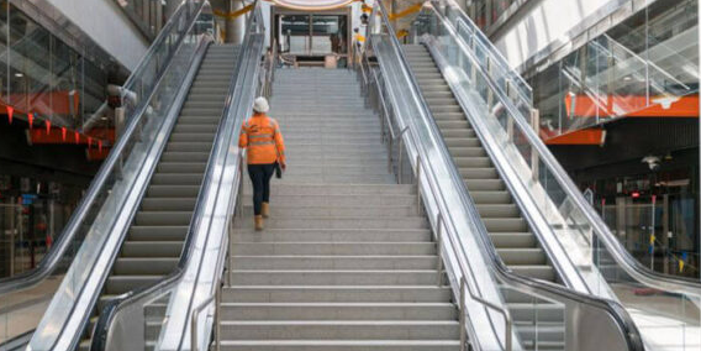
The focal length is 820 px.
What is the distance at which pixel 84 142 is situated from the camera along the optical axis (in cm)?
1496

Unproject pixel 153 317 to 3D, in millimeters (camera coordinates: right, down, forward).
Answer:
(-1174, 842, 4847)

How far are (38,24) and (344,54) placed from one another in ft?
85.5

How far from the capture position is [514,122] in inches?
392

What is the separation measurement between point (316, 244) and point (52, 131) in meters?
6.89

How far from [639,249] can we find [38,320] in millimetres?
11625

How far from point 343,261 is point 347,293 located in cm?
65

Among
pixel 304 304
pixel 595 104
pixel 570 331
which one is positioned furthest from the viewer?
pixel 595 104

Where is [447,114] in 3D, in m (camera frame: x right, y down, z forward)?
(1.46, -0.92, 12.39)

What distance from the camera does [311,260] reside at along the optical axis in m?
8.16

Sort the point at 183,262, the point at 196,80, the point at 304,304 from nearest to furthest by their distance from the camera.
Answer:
1. the point at 183,262
2. the point at 304,304
3. the point at 196,80

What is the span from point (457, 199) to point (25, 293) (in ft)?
14.8

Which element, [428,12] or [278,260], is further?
[428,12]

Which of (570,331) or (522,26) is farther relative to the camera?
(522,26)

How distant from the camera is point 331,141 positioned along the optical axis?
13.2 metres

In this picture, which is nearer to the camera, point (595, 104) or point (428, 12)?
point (595, 104)

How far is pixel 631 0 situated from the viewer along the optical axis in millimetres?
11532

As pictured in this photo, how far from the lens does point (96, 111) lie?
51.6 feet

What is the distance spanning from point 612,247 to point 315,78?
1266 cm

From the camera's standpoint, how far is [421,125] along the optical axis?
10.6m

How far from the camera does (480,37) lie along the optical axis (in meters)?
14.0

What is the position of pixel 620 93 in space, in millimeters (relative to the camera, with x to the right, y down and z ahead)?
(3662, -1117, 11244)

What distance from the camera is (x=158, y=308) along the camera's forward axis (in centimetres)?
502
